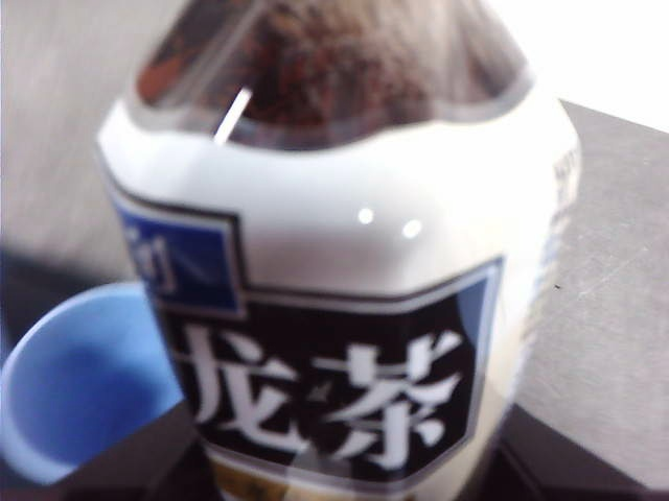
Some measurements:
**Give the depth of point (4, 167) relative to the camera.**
Roughly 38.8 centimeters.

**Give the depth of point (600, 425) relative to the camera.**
Roughly 34.9 centimeters.

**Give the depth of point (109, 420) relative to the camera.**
Roughly 25.1 centimeters.

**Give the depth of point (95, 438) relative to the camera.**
Roughly 23.0 centimeters.

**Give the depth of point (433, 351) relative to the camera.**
Roughly 5.9 centimeters.

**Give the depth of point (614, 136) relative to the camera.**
Roughly 57.7 centimeters.

